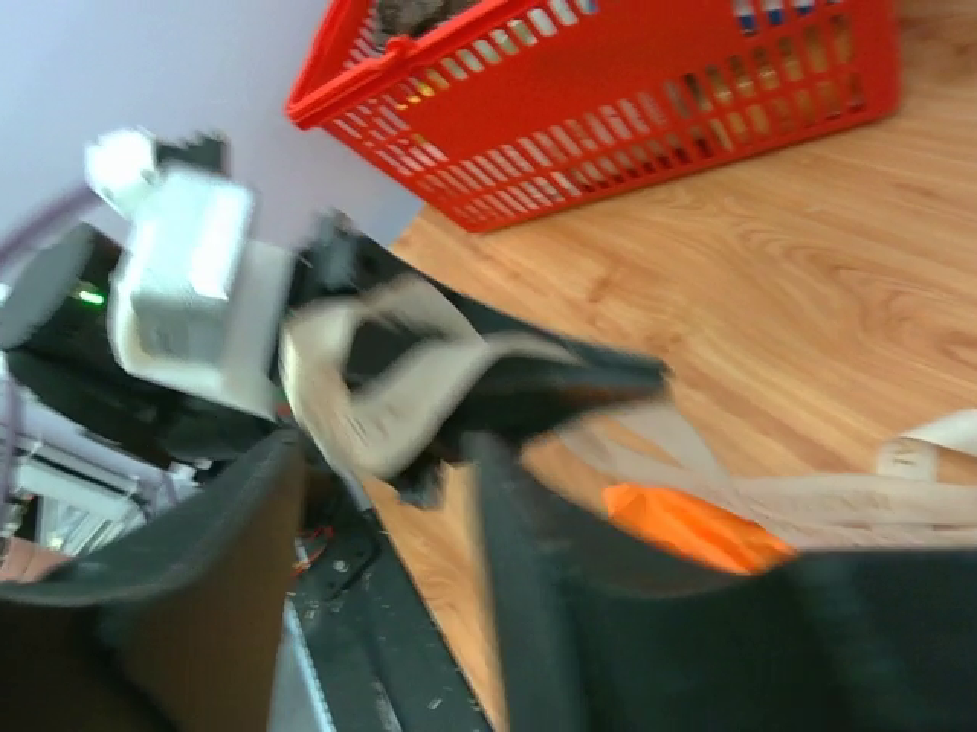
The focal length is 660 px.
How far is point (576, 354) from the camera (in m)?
0.223
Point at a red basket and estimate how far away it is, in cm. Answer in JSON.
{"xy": [559, 102], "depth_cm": 49.9}
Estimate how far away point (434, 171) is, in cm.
61.1
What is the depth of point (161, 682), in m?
0.061
